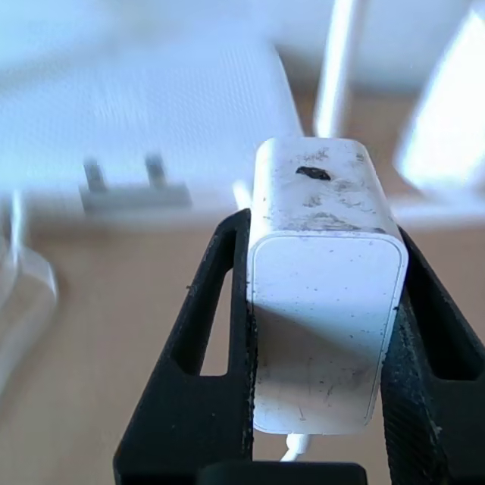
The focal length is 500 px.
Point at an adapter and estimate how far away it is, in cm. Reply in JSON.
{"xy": [323, 305], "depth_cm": 9.8}
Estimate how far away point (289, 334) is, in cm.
10.2
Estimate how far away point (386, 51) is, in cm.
35.1
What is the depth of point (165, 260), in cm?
26.6
